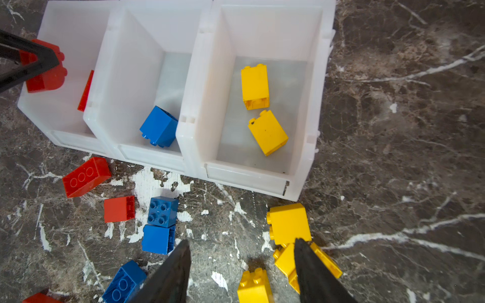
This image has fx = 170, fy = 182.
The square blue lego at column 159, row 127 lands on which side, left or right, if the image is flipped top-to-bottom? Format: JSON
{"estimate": "left"}

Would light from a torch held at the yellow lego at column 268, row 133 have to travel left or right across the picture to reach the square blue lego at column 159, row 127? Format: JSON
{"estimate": "left"}

